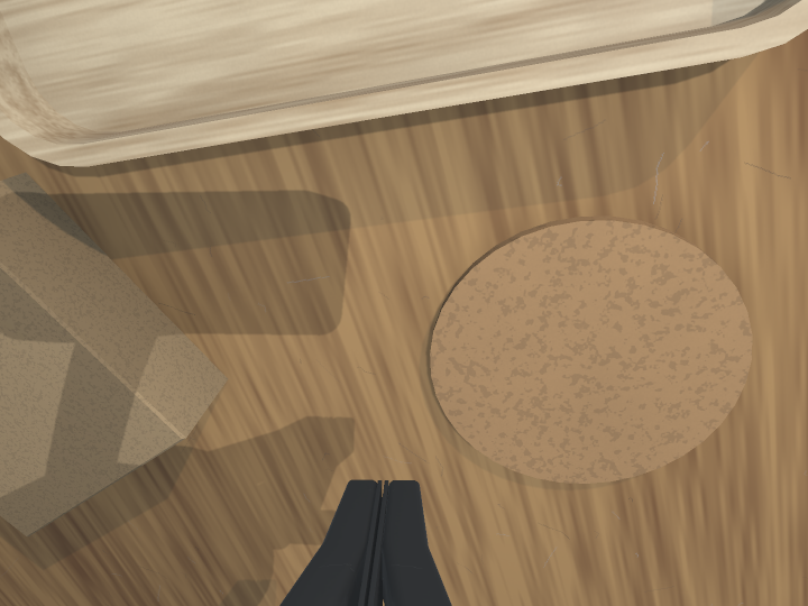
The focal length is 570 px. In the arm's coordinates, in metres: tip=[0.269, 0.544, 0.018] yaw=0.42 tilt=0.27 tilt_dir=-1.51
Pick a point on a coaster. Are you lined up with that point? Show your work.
Coaster: pixel (590, 350)
Going straight down, the gripper lands at: (416, 350)
Error right in the image ≈ 0.055 m
Error up in the image ≈ 0.006 m
Image right, in the arm's axes = (cos(yaw), sin(yaw)) = (cos(0.42), sin(0.42)) = (0.913, 0.408)
Image up, in the arm's axes = (-sin(yaw), cos(yaw)) = (-0.408, 0.913)
Move = error right × image right + error up × image up = 0.055 × (0.913, 0.408) + 0.006 × (-0.408, 0.913) = (0.048, 0.028) m
Goal = tip + move = (0.269, 0.544) + (0.048, 0.028) = (0.317, 0.572) m
Distance to move = √(0.048² + 0.028²) = 0.056 m
Lined up (within 0.02 m)? 0.056 ≥ 0.02, so no
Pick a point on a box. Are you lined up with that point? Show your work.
Box: pixel (81, 365)
Going straight down, the gripper lands at: (416, 350)
Error right in the image ≈ -0.098 m
Error up in the image ≈ 0.010 m, ignoring height (the point only appears below the landing spot because of the viewpoint)
Image right, in the arm's axes = (cos(yaw), sin(yaw)) = (cos(0.42), sin(0.42)) = (0.913, 0.408)
Image up, in the arm's axes = (-sin(yaw), cos(yaw)) = (-0.408, 0.913)
Move = error right × image right + error up × image up = -0.098 × (0.913, 0.408) + 0.010 × (-0.408, 0.913) = (-0.094, -0.031) m
Goal = tip + move = (0.269, 0.544) + (-0.094, -0.031) = (0.175, 0.513) m
Distance to move = √((-0.094)² + (-0.031)²) = 0.099 m
Lined up (within 0.02 m)? 0.099 ≥ 0.02, so no
